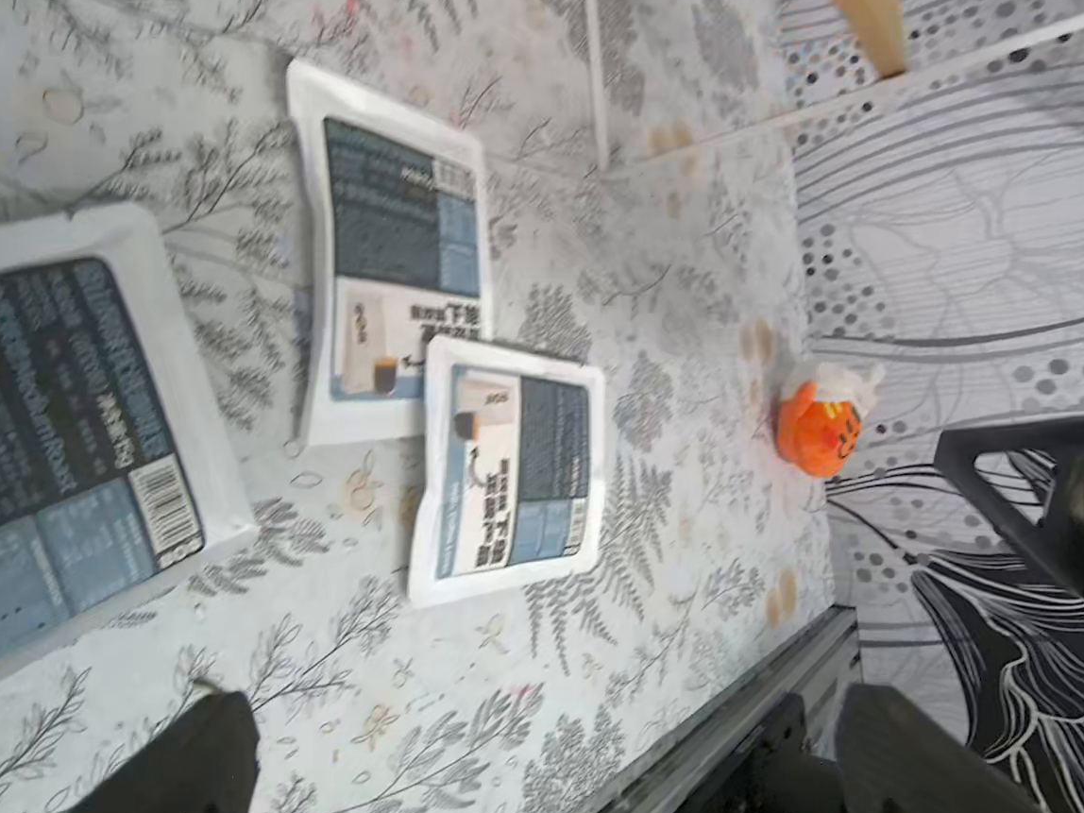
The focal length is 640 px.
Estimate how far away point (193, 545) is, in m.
0.175
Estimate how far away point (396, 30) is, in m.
0.270
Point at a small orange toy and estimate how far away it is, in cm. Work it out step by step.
Location: (819, 427)
Opposite edges: (779, 410), (852, 450)
Apparent span = √((852 - 779)² + (450 - 410)²) = 83 px
Actual span ≈ 6.7 cm
Depth = focal length · actual span / apparent span = 640 · 6.7 / 83 = 51.7 cm
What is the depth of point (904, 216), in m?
0.688
